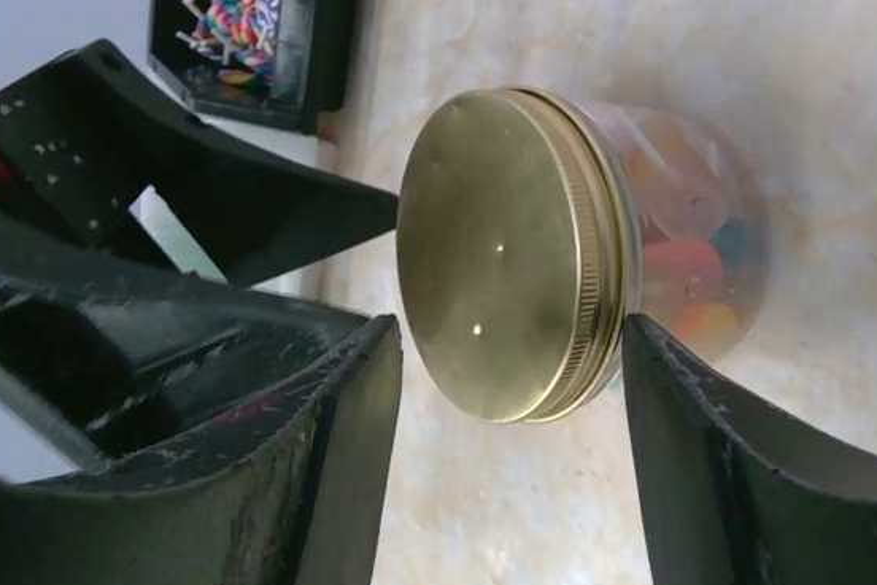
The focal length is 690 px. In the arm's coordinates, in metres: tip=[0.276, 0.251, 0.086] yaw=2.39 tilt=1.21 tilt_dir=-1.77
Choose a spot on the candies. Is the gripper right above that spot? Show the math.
Candies: pixel (683, 242)
Where the gripper would land: (534, 325)
Offset right in the picture ~ 0.011 m
Offset up in the picture ~ 0.019 m
Picture right, in the arm's axes = (cos(yaw), sin(yaw)) = (cos(2.39), sin(2.39)) = (-0.731, 0.683)
Picture up, in the arm's axes = (-sin(yaw), cos(yaw)) = (-0.683, -0.731)
Move = offset right * picture right + offset up * picture up = 0.011 * (-0.731, 0.683) + 0.019 * (-0.683, -0.731) = (-0.021, -0.006) m
New position = tip + move = (0.276, 0.251) + (-0.021, -0.006) = (0.255, 0.245) m
Distance to move = sqrt((-0.021)**2 + (-0.006)**2) = 0.022 m
Lined up (within 0.02 m)? 0.022 >= 0.02, so no
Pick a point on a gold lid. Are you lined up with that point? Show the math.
Gold lid: pixel (501, 251)
Where the gripper would land: (534, 325)
Offset right in the picture ~ -0.011 m
Offset up in the picture ~ 0.017 m
Picture right, in the arm's axes = (cos(yaw), sin(yaw)) = (cos(2.39), sin(2.39)) = (-0.731, 0.683)
Picture up, in the arm's axes = (-sin(yaw), cos(yaw)) = (-0.683, -0.731)
Move = offset right * picture right + offset up * picture up = -0.011 * (-0.731, 0.683) + 0.017 * (-0.683, -0.731) = (-0.004, -0.020) m
New position = tip + move = (0.276, 0.251) + (-0.004, -0.020) = (0.272, 0.231) m
Distance to move = sqrt((-0.004)**2 + (-0.020)**2) = 0.02040 m
Lined up (within 0.02 m)? 0.02040 >= 0.02, so no
